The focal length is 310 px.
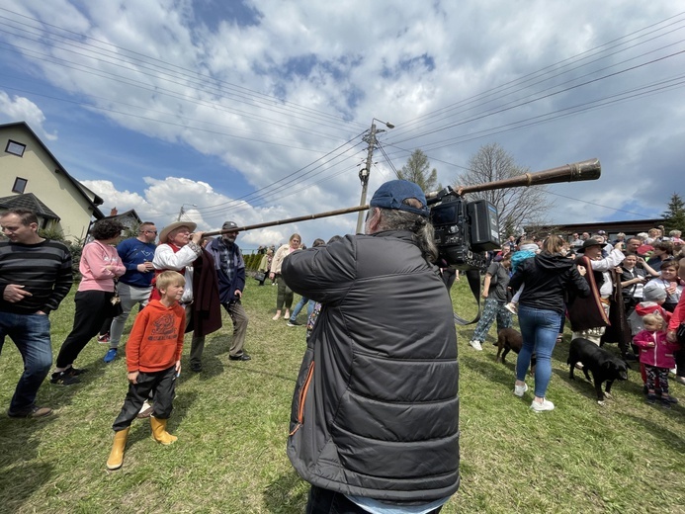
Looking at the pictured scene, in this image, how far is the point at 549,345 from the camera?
12.4 ft

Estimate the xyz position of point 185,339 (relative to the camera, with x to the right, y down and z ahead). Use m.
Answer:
(-3.12, 1.64, 6.09)

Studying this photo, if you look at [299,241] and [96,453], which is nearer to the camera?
[96,453]

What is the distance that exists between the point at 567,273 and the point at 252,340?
5410mm

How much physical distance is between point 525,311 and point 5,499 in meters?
5.23

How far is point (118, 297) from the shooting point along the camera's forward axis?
16.4 ft

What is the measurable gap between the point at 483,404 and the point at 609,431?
135 centimetres

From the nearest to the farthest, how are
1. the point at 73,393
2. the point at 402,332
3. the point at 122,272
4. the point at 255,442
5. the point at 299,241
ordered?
the point at 402,332 → the point at 255,442 → the point at 73,393 → the point at 122,272 → the point at 299,241

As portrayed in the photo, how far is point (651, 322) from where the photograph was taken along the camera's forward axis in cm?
471

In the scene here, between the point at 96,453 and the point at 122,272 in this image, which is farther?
the point at 122,272

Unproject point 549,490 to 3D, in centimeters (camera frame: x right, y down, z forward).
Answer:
(177, 200, 263)

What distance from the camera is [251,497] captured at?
238 cm

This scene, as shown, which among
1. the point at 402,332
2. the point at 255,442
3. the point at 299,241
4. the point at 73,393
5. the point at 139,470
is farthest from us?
the point at 299,241

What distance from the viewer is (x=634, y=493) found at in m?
2.65

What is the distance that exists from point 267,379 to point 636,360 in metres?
7.15

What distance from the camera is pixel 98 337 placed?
585 cm

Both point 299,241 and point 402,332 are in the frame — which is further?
point 299,241

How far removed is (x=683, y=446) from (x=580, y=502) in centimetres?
204

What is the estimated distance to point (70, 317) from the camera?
24.8 ft

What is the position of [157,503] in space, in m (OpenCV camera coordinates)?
(-1.37, 1.83, 2.28)

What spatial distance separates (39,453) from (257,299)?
26.9 feet

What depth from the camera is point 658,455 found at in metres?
3.22

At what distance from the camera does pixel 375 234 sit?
1.50 metres
